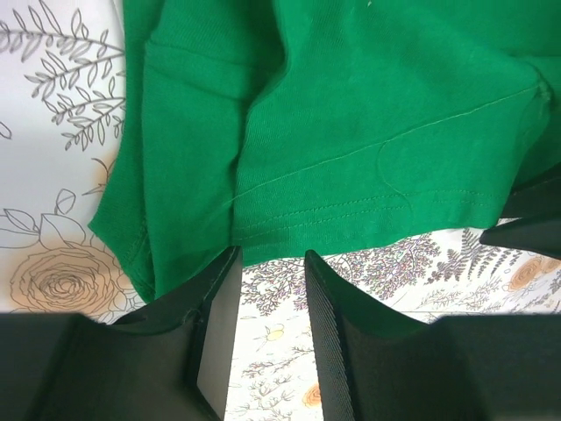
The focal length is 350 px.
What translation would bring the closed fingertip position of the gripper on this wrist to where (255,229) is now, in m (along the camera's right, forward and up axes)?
(-0.007, 0.007, 0.011)

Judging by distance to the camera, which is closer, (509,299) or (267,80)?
(267,80)

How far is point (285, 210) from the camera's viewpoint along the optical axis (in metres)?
0.156

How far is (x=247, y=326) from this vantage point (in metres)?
0.200

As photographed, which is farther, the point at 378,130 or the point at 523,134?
the point at 523,134

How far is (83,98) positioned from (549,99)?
0.696ft

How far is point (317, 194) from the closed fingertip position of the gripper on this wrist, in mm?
36

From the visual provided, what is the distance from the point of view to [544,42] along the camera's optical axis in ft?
0.555

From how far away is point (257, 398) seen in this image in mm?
247

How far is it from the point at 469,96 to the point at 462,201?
0.217 feet

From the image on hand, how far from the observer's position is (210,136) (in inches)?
4.92

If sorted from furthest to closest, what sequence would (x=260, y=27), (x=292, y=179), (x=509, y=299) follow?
(x=509, y=299) → (x=292, y=179) → (x=260, y=27)

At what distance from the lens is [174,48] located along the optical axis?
0.106m

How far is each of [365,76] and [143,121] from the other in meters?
0.082

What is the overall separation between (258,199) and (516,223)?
0.506 ft

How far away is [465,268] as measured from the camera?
0.265 m

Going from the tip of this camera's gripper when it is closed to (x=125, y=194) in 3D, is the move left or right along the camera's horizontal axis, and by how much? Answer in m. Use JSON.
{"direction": "left", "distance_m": 0.054}

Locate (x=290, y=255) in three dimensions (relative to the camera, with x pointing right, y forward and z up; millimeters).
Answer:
(9, 173, -21)

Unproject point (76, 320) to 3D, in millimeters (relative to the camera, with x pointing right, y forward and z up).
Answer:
(-21, 36, -11)

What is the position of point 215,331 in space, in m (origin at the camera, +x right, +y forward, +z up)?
(-0.016, 0.094, -0.032)

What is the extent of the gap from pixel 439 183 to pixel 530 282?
9.19 inches

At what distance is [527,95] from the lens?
0.166 meters

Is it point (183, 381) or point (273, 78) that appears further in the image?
point (273, 78)

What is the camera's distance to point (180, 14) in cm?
10.1

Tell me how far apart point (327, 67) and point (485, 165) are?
0.393ft

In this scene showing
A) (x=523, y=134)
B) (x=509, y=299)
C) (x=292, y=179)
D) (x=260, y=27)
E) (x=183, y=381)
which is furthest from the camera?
(x=509, y=299)

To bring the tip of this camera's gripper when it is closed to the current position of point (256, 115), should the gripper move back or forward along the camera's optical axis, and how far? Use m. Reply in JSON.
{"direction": "back", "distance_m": 0.026}
